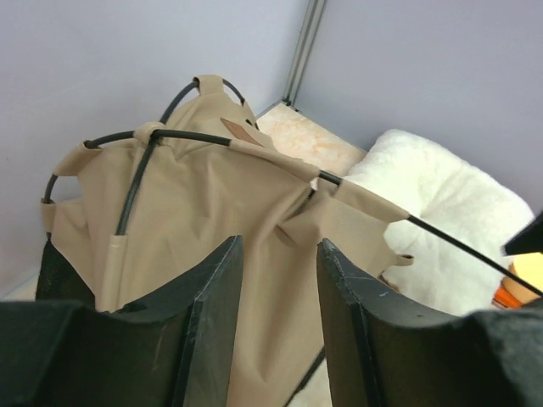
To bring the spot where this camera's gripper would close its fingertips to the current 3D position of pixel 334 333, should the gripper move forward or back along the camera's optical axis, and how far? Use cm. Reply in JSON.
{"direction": "back", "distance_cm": 5.5}

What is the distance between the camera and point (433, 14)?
62.5 cm

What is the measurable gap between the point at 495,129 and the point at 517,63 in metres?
0.132

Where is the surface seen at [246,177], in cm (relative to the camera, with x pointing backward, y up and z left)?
(-28.0, 2.2, 2.5)

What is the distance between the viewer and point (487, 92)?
0.649m

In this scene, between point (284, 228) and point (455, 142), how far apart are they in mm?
627

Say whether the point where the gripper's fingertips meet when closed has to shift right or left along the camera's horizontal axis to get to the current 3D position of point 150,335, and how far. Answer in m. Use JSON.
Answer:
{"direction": "left", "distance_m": 0.019}

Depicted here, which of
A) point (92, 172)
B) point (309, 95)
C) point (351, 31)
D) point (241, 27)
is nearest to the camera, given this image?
point (92, 172)

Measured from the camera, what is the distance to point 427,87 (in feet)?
2.316

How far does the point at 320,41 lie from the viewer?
2.555 feet

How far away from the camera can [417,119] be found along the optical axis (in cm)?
75.6

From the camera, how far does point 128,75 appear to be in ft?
1.384

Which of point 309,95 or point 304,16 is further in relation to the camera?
point 309,95

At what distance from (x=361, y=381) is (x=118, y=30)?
0.434 meters

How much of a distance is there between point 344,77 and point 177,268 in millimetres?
683

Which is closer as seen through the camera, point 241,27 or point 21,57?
point 21,57

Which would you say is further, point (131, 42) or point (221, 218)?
point (131, 42)

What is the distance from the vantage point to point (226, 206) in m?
0.283

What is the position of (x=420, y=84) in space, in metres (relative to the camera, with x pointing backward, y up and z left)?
(-0.709, 0.258, -0.312)

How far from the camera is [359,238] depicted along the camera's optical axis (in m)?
0.294

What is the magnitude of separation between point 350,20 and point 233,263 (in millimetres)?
750

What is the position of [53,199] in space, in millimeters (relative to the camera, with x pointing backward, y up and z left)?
(-426, 6, 288)

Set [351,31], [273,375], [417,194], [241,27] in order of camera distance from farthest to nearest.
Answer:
1. [351,31]
2. [417,194]
3. [241,27]
4. [273,375]

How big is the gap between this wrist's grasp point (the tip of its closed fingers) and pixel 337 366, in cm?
6.7

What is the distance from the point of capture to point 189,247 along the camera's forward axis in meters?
0.275

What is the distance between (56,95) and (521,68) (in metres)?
0.738

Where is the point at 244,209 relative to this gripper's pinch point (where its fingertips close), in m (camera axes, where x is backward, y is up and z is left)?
(-0.135, 0.014, 0.027)
